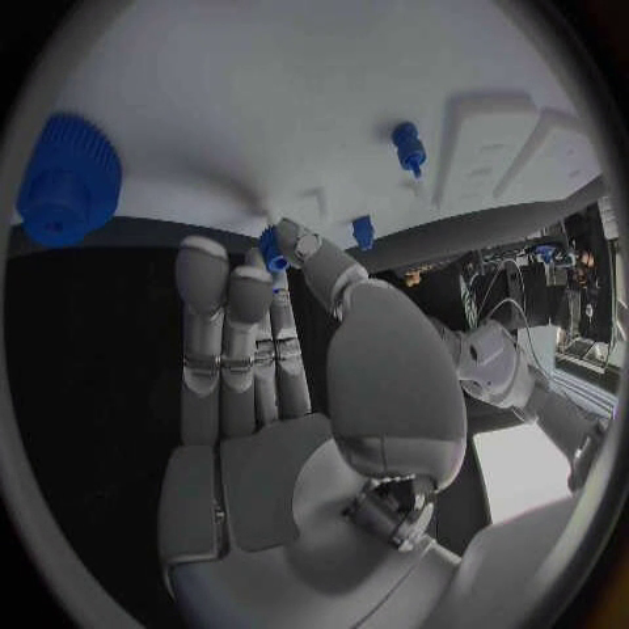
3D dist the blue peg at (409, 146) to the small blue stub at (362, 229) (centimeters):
9.6
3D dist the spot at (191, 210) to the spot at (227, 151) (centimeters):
4.8
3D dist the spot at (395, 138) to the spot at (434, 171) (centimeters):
5.3
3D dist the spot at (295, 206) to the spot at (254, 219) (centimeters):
3.3
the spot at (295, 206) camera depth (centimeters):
12.3
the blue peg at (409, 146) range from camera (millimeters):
60
